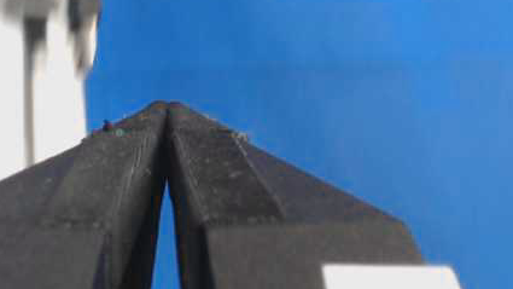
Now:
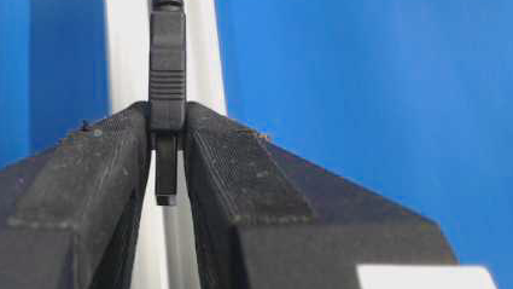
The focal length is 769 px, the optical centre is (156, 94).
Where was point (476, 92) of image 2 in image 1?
out of view
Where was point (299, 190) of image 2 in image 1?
on the gripper
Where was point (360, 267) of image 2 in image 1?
on the gripper
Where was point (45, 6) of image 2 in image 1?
out of view
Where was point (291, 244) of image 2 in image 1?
on the gripper
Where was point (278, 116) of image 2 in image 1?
out of view
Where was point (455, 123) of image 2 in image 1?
out of view
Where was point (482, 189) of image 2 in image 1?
out of view
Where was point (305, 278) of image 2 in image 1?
on the gripper
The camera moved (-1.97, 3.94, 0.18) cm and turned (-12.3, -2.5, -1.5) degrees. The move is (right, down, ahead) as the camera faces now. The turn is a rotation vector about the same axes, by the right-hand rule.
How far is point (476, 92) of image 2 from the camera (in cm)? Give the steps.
In image 1: out of view, so can't triangulate
Estimated depth ≈ 22.1 cm
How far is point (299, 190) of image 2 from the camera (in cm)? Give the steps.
In image 1: it moves with the camera, so can't triangulate
Estimated depth ≈ 9.0 cm
